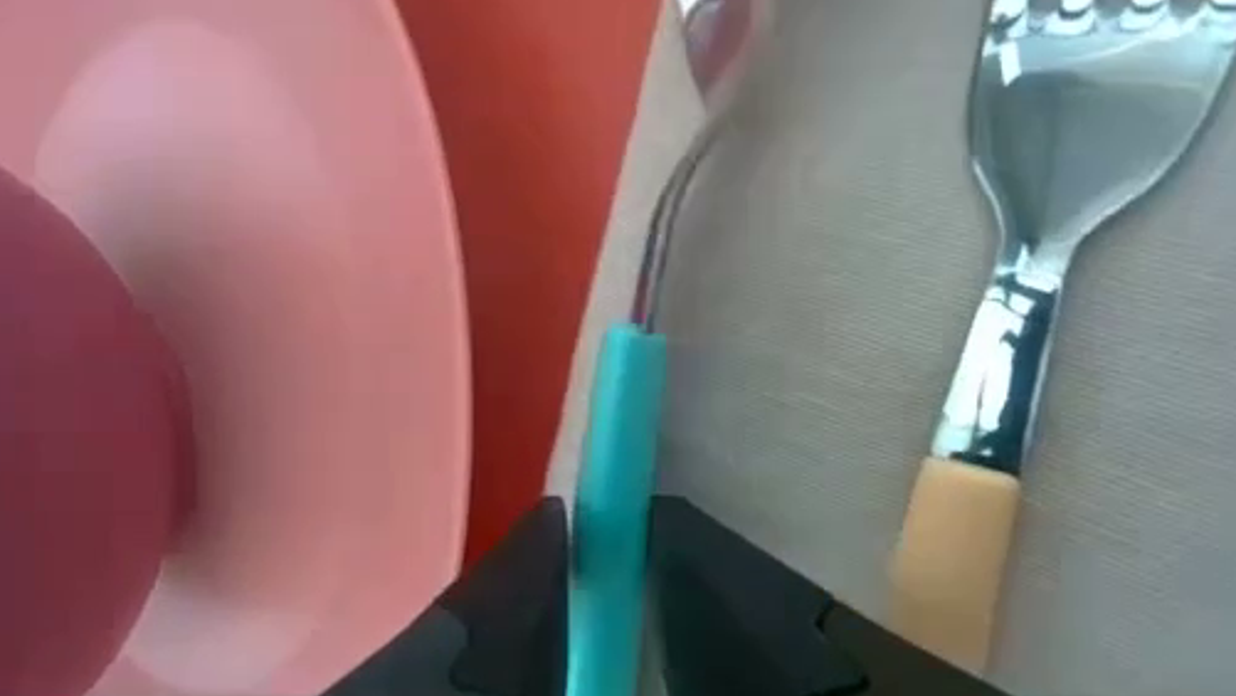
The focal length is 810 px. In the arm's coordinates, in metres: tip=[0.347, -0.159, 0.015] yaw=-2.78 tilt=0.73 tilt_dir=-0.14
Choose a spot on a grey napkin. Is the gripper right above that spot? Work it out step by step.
Grey napkin: pixel (1190, 600)
Spot straight below the gripper: (622, 535)
Gap right in the picture ≈ 0.061 m
Gap up in the picture ≈ -0.001 m
Picture right, in the arm's axes = (cos(yaw), sin(yaw)) = (cos(-2.78), sin(-2.78)) = (-0.935, -0.354)
Picture up, in the arm's axes = (-sin(yaw), cos(yaw)) = (0.354, -0.935)
Move = gap right × picture right + gap up × picture up = 0.061 × (-0.935, -0.354) + (-0.001) × (0.354, -0.935) = (-0.057, -0.021) m
Target = tip + move = (0.347, -0.159) + (-0.057, -0.021) = (0.290, -0.180) m
Length of the move = √((-0.057)² + (-0.021)²) = 0.061 m
Lined up (within 0.02 m)? 0.061 ≥ 0.02, so no
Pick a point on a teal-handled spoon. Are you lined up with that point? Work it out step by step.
Teal-handled spoon: pixel (627, 378)
Spot straight below the gripper: (622, 535)
Gap right in the picture ≈ 0.002 m
Gap up in the picture ≈ 0.020 m
Picture right, in the arm's axes = (cos(yaw), sin(yaw)) = (cos(-2.78), sin(-2.78)) = (-0.935, -0.354)
Picture up, in the arm's axes = (-sin(yaw), cos(yaw)) = (0.354, -0.935)
Move = gap right × picture right + gap up × picture up = 0.002 × (-0.935, -0.354) + 0.020 × (0.354, -0.935) = (0.005, -0.019) m
Target = tip + move = (0.347, -0.159) + (0.005, -0.019) = (0.352, -0.178) m
Length of the move = √(0.005² + (-0.019)²) = 0.01965 m
Lined up (within 0.02 m)? 0.01965 < 0.02, so yes
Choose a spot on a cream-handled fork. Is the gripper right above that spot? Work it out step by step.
Cream-handled fork: pixel (1012, 329)
Spot straight below the gripper: (622, 535)
Gap right in the picture ≈ 0.045 m
Gap up in the picture ≈ 0.027 m
Picture right, in the arm's axes = (cos(yaw), sin(yaw)) = (cos(-2.78), sin(-2.78)) = (-0.935, -0.354)
Picture up, in the arm's axes = (-sin(yaw), cos(yaw)) = (0.354, -0.935)
Move = gap right × picture right + gap up × picture up = 0.045 × (-0.935, -0.354) + 0.027 × (0.354, -0.935) = (-0.033, -0.041) m
Target = tip + move = (0.347, -0.159) + (-0.033, -0.041) = (0.314, -0.200) m
Length of the move = √((-0.033)² + (-0.041)²) = 0.053 m
Lined up (within 0.02 m)? 0.053 ≥ 0.02, so no
